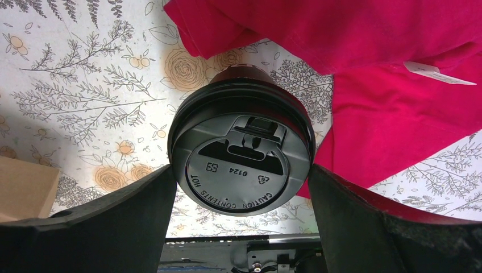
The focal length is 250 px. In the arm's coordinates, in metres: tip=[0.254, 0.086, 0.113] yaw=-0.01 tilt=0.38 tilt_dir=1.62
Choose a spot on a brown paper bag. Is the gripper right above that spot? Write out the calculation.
Brown paper bag: pixel (29, 179)
Going straight down, the gripper lands at: (242, 169)
Gap right in the picture ≈ -0.210 m
Gap up in the picture ≈ -0.058 m
Picture right, in the arm's axes = (cos(yaw), sin(yaw)) = (cos(-0.01), sin(-0.01)) = (1.000, -0.010)
Picture up, in the arm's axes = (-sin(yaw), cos(yaw)) = (0.010, 1.000)
Move = gap right × picture right + gap up × picture up = -0.210 × (1.000, -0.010) + (-0.058) × (0.010, 1.000) = (-0.211, -0.056) m
Target = tip + move = (0.254, 0.086) + (-0.211, -0.056) = (0.043, 0.030) m
Length of the move = √((-0.211)² + (-0.056)²) = 0.218 m
Lined up (within 0.02 m)? 0.218 ≥ 0.02, so no
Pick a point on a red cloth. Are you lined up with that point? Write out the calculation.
Red cloth: pixel (404, 114)
Going straight down, the gripper lands at: (242, 169)
Gap right in the picture ≈ 0.155 m
Gap up in the picture ≈ -0.006 m, ignoring height (the point only appears above the landing spot because of the viewpoint)
Picture right, in the arm's axes = (cos(yaw), sin(yaw)) = (cos(-0.01), sin(-0.01)) = (1.000, -0.010)
Picture up, in the arm's axes = (-sin(yaw), cos(yaw)) = (0.010, 1.000)
Move = gap right × picture right + gap up × picture up = 0.155 × (1.000, -0.010) + (-0.006) × (0.010, 1.000) = (0.155, -0.008) m
Target = tip + move = (0.254, 0.086) + (0.155, -0.008) = (0.409, 0.078) m
Length of the move = √(0.155² + (-0.008)²) = 0.155 m
Lined up (within 0.02 m)? 0.155 ≥ 0.02, so no
